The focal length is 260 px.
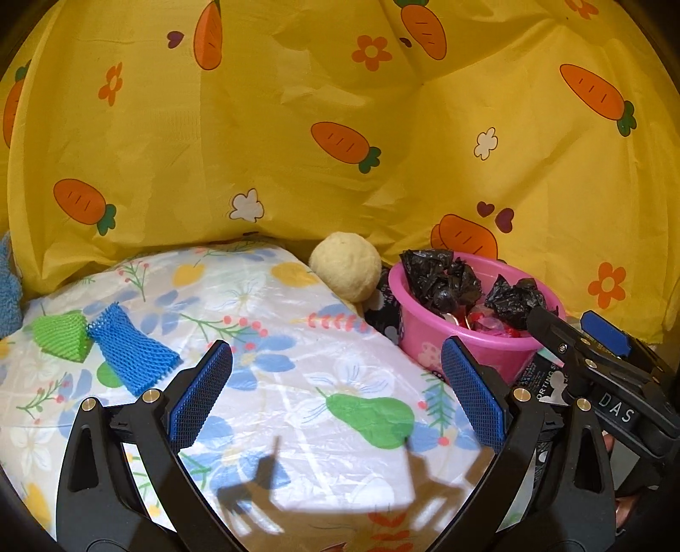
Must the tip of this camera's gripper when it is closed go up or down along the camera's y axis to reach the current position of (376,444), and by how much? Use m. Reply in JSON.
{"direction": "down", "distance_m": 0.112}

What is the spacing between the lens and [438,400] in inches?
8.76

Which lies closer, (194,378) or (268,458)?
(194,378)

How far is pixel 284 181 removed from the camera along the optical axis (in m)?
0.462

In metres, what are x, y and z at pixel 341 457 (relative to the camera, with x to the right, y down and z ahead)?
(0.004, 0.151, 0.170)

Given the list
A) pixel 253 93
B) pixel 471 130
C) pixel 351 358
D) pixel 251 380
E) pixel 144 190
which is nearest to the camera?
pixel 251 380

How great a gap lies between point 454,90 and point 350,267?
17.47 inches

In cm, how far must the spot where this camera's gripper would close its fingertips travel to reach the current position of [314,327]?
19.2

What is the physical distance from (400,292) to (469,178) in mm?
328

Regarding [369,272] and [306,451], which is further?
[369,272]

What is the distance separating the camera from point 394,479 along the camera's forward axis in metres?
0.150

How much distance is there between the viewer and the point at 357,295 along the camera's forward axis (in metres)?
0.482

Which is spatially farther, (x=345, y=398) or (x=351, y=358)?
(x=351, y=358)

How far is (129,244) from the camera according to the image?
1.237 ft

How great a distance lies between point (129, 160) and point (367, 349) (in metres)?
0.466

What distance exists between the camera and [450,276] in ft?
1.048

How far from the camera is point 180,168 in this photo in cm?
32.6

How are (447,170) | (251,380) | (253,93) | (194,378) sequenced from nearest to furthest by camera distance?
(194,378)
(251,380)
(253,93)
(447,170)

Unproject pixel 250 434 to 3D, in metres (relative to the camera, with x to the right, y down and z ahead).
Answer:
(-0.074, 0.140, 0.180)

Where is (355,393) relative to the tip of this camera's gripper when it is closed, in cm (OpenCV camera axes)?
(1.9, 8.5, 10.1)

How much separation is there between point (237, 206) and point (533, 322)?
41.8 cm

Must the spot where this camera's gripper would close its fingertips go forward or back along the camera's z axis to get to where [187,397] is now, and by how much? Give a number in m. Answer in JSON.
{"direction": "back", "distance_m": 0.063}

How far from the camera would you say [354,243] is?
48.3cm

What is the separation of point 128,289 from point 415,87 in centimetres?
71.3

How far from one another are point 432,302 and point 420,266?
0.054 metres

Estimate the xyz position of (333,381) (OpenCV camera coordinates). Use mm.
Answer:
(-3, 112, 245)

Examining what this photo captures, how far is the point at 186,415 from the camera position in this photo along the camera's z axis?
65 millimetres
